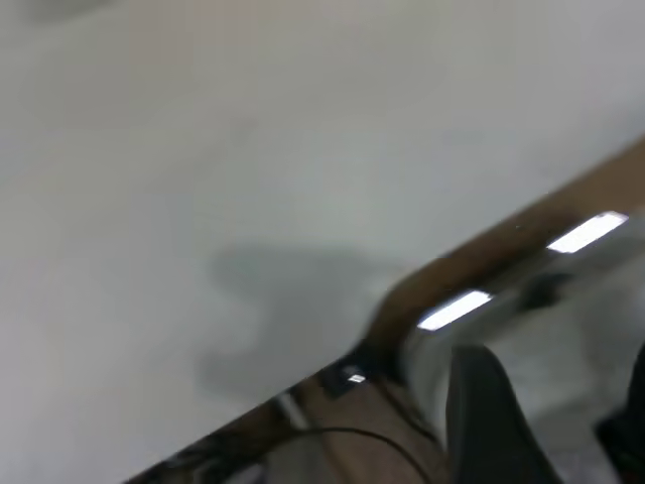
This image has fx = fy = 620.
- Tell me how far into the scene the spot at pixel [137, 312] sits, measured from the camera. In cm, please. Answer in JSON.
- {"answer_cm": 39.5}
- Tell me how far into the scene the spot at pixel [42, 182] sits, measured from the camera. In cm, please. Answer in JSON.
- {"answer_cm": 38.8}
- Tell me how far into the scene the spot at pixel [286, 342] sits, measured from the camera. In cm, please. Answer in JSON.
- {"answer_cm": 40.1}
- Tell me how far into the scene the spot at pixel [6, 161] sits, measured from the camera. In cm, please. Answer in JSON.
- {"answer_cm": 38.6}
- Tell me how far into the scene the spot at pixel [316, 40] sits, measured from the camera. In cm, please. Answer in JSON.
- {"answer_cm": 39.7}
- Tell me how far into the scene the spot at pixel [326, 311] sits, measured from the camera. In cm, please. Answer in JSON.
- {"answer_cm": 40.2}
